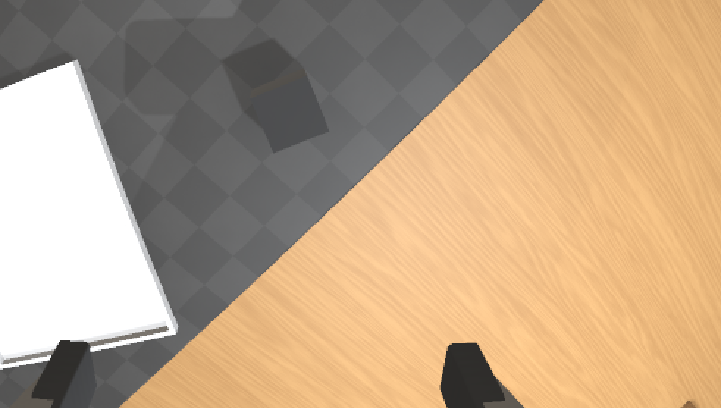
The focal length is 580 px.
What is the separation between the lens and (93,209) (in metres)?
0.424

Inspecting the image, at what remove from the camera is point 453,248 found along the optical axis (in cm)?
138.5

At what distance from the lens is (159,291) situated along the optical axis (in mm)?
448

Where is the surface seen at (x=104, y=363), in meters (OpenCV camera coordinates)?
(-0.230, 0.147, 0.478)

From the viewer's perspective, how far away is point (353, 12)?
1.329ft

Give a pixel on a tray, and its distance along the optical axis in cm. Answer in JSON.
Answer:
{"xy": [34, 220], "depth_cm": 41.9}

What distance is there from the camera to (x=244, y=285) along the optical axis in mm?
468

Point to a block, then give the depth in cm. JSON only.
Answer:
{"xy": [288, 110], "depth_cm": 38.2}

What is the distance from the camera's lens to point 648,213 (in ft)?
4.719

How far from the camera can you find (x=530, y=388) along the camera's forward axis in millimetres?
1586

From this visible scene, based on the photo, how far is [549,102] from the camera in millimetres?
1291
